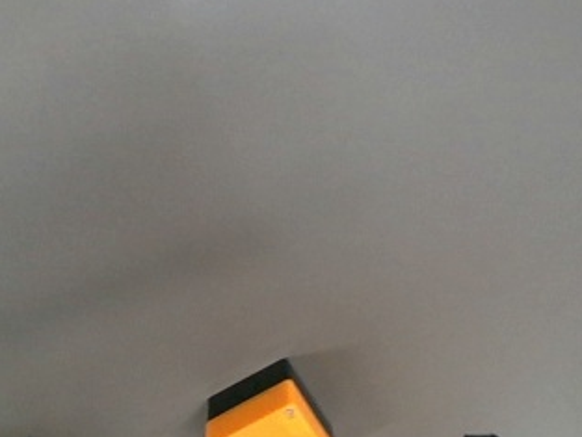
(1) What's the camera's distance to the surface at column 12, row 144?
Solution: 48.7 cm
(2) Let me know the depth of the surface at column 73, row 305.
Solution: 52.9 cm
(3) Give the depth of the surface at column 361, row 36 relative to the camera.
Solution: 48.0 cm
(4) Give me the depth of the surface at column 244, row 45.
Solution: 47.6 cm
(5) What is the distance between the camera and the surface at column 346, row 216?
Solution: 52.2 cm
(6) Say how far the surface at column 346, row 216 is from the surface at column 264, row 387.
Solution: 14.1 cm
